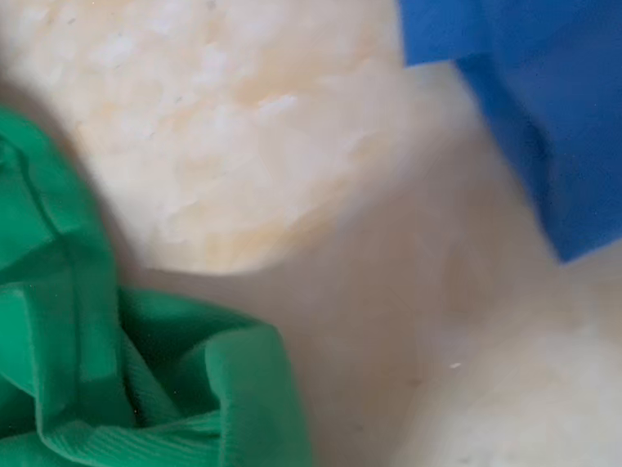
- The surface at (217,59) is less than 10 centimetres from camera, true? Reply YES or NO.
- NO
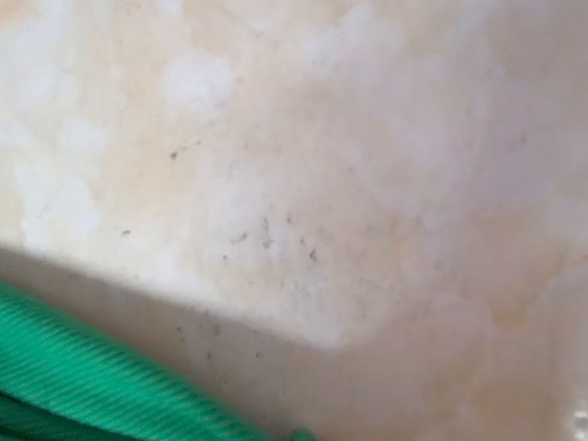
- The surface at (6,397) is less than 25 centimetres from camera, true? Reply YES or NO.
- YES
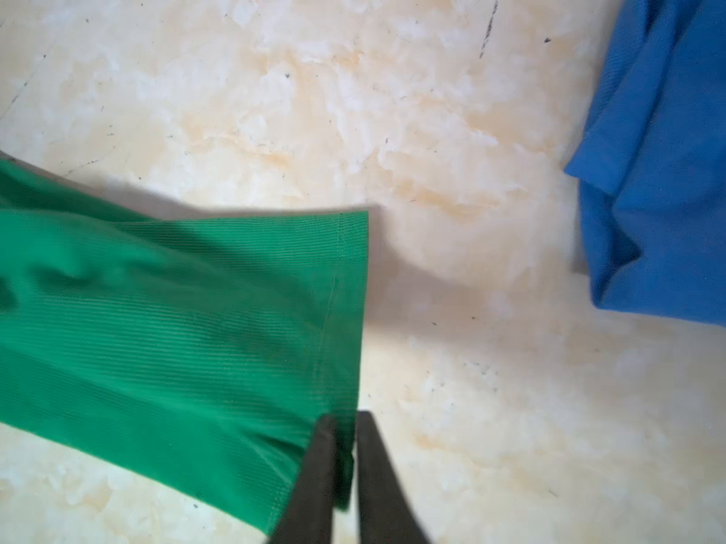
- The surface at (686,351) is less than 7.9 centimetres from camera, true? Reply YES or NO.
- NO
